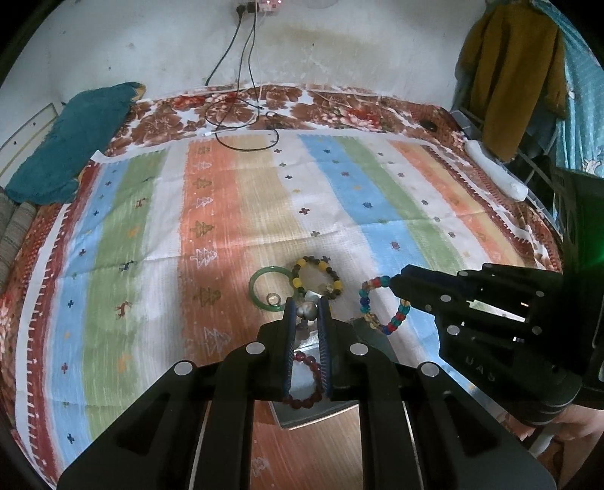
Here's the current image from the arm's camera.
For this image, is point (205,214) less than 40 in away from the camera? Yes
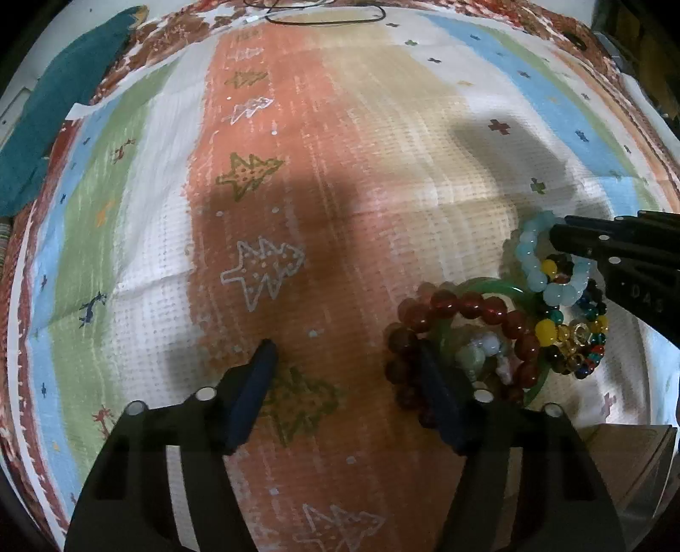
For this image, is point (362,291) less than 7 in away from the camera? Yes
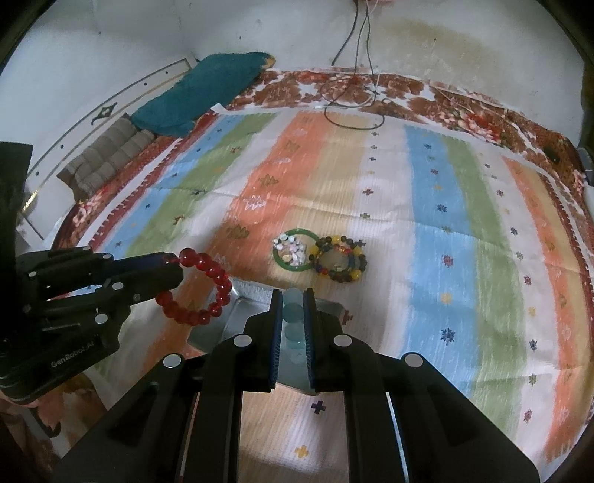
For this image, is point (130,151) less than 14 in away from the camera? No
